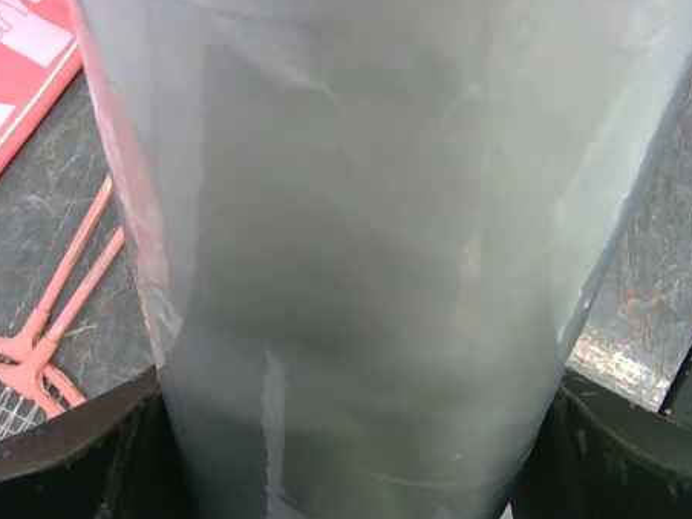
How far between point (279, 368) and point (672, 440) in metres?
0.05

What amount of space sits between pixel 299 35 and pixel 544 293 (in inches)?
1.61

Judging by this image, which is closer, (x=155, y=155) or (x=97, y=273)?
(x=155, y=155)

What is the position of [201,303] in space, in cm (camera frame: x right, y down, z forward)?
(-1.7, 0.5, 7.3)

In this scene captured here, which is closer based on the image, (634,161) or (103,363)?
(634,161)

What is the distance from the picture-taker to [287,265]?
0.07 m

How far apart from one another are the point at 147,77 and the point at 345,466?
0.180 feet

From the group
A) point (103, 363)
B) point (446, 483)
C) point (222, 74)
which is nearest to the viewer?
point (222, 74)

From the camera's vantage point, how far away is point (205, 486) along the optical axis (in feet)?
0.33

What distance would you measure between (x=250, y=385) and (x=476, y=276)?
0.107 ft

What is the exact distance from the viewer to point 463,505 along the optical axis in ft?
0.30

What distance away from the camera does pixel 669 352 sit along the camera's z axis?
318mm

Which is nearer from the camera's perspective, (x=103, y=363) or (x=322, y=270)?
(x=322, y=270)

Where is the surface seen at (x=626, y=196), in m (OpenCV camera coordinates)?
(0.033, -0.007, 0.070)

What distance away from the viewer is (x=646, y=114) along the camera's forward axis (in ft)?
0.20

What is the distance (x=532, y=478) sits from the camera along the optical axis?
0.11 meters

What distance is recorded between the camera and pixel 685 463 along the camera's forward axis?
6.7 centimetres

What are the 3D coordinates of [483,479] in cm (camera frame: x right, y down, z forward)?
(2.1, 3.4, 9.2)

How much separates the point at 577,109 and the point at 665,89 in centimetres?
1.3

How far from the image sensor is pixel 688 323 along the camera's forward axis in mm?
321

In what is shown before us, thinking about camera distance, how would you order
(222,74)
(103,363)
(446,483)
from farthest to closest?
1. (103,363)
2. (446,483)
3. (222,74)

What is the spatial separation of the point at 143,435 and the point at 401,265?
5.5 cm

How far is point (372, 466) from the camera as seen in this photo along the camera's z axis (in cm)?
8.2
